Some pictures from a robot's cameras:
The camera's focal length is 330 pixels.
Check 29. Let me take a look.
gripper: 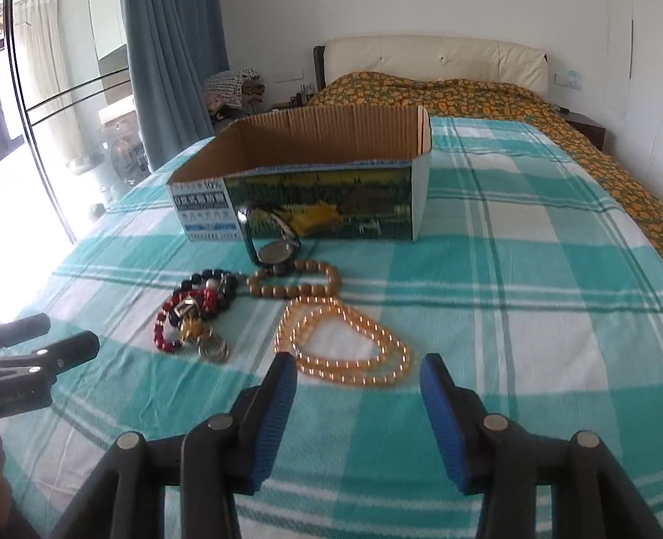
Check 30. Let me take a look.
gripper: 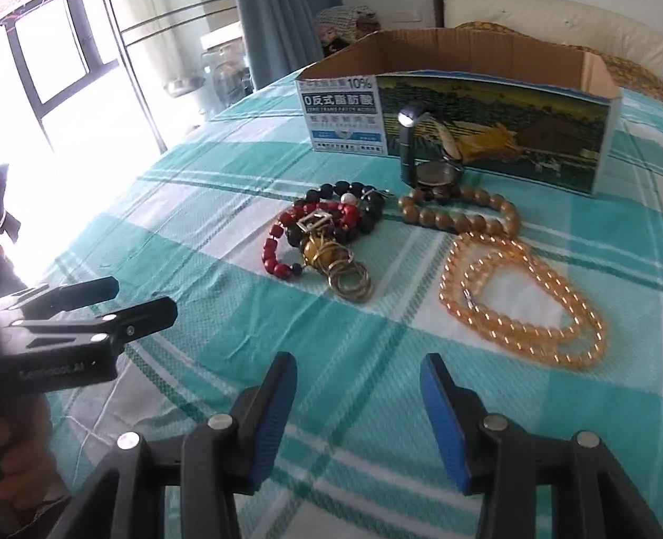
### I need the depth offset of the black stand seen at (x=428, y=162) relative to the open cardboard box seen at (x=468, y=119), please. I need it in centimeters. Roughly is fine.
4

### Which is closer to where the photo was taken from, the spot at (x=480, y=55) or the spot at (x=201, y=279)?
spot at (x=201, y=279)

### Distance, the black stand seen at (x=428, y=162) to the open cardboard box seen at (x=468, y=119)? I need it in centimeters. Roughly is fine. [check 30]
5

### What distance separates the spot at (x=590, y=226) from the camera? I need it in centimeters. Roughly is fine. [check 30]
18

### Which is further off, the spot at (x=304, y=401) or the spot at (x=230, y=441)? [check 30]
spot at (x=304, y=401)

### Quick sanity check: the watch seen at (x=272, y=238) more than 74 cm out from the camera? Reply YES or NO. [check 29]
NO

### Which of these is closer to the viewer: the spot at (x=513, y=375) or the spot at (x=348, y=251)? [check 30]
spot at (x=513, y=375)

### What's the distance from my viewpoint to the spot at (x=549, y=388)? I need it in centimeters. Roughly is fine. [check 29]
17

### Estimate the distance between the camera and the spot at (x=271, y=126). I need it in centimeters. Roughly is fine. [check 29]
46

